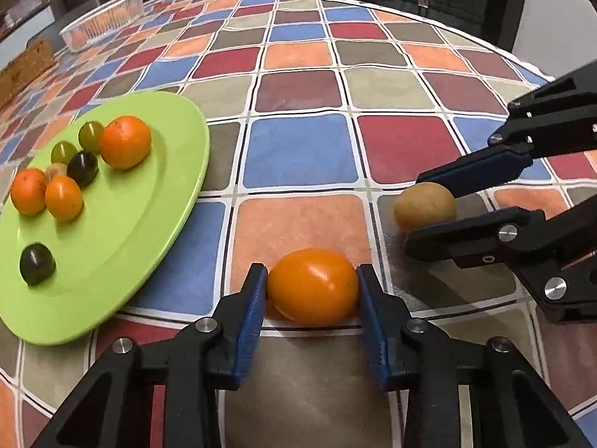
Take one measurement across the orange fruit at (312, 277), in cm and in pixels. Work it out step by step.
Real size ≈ 3.1 cm
Opposite edges: (312, 247), (312, 326)
Apparent size = 326 - 247 = 79 px
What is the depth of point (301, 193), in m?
0.16
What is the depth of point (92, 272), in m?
0.13
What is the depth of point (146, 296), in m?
0.13
